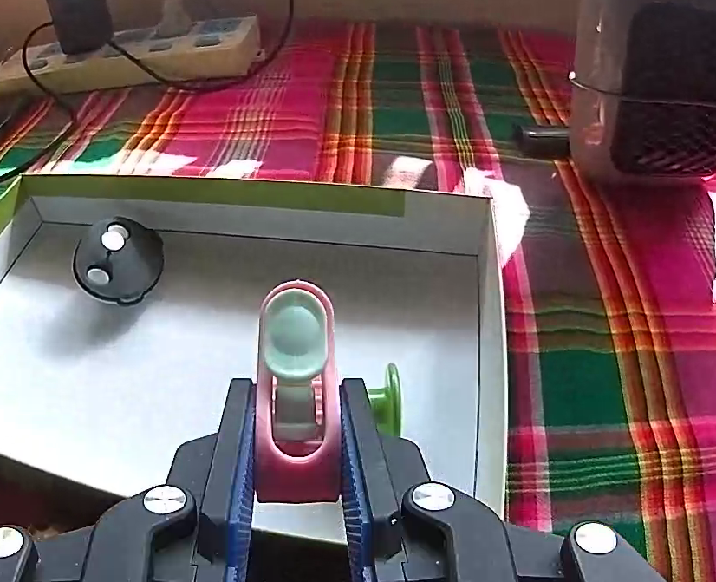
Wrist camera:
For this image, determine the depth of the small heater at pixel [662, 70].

~22.3 cm.

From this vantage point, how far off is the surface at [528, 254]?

~25.0 cm.

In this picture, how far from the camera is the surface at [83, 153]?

~31.7 cm.

